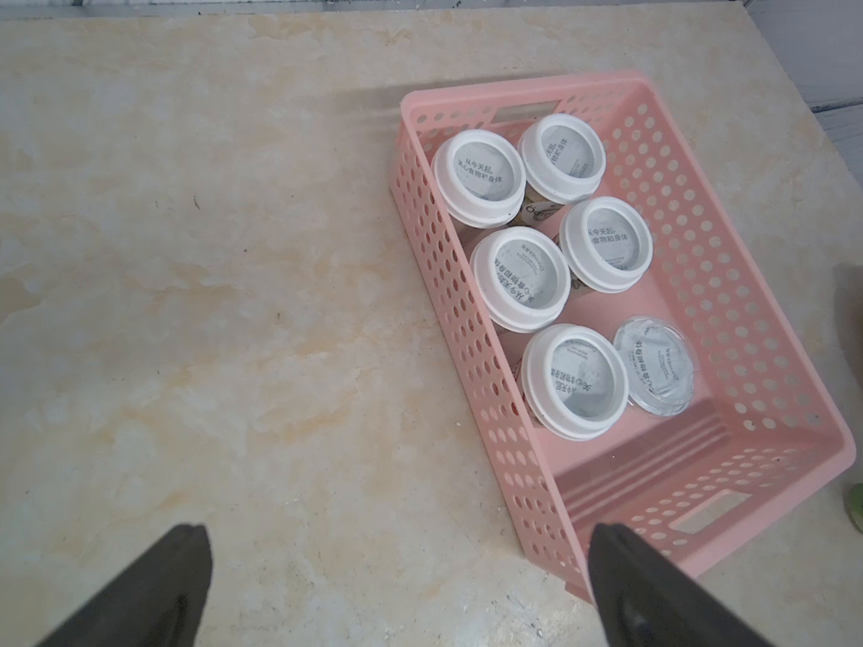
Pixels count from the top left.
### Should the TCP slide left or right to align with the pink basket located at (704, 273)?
right

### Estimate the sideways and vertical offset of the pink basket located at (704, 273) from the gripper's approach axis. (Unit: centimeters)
right: 27.6, down: 5.1

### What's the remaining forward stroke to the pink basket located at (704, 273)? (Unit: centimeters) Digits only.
26.1

